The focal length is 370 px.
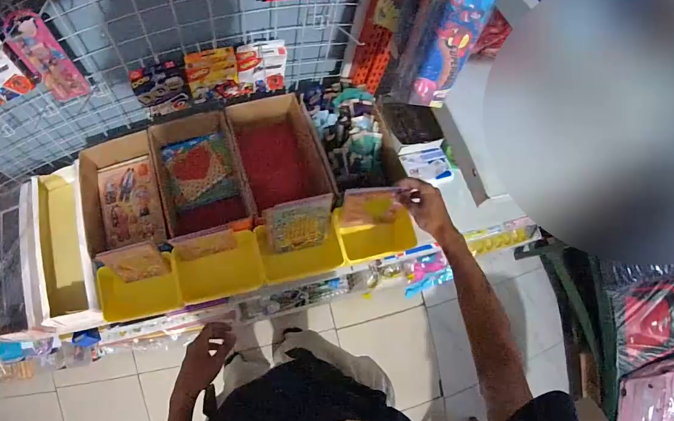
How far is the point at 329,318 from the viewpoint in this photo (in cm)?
141.8

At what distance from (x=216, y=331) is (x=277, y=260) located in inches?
8.13

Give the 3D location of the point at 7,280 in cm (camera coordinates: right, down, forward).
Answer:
(-65.3, 12.2, 52.2)

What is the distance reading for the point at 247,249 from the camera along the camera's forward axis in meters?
0.690

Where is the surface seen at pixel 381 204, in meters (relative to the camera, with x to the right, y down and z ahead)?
(0.086, -0.013, 0.710)

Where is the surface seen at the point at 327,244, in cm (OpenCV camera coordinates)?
(-2.0, 7.0, 76.4)

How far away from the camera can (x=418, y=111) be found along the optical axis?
902 millimetres

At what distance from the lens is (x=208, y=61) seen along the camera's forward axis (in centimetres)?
60.8

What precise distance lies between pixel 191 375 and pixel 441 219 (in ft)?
1.512

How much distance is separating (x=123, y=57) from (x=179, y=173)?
0.953ft

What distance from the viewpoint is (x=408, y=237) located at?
949mm

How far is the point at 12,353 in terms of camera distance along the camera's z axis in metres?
0.597

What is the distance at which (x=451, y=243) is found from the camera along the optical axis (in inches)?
22.15

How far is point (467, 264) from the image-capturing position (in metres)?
0.530

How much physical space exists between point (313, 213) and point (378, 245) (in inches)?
9.23

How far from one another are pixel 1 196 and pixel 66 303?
1.002 ft

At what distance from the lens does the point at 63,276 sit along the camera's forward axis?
62.5cm
